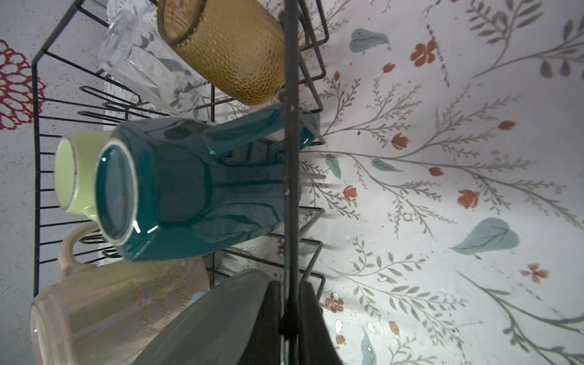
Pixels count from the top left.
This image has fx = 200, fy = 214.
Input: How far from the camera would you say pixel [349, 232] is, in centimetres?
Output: 17.6 centimetres
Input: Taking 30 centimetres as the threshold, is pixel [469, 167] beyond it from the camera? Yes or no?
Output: no
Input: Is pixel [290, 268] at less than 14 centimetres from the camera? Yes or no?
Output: yes
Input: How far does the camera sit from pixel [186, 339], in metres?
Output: 0.133 metres
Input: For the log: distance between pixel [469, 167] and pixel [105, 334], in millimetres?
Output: 286 millimetres
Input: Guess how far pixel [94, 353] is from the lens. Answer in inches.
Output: 5.8 inches
